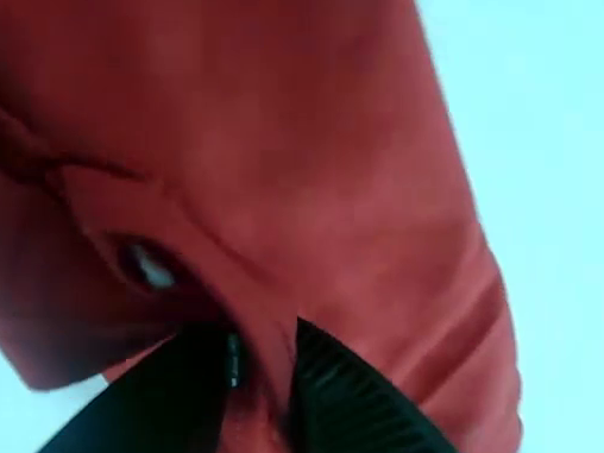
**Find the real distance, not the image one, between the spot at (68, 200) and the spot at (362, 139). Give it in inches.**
The distance is about 2.9 inches.

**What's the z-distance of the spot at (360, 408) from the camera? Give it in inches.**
About 3.7 inches from the camera.

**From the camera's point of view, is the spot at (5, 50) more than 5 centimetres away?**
Yes.

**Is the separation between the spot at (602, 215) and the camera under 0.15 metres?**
No.

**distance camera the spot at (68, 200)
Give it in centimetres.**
About 11.7 centimetres from the camera.

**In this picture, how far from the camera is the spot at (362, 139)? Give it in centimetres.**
It's 14.1 centimetres away.

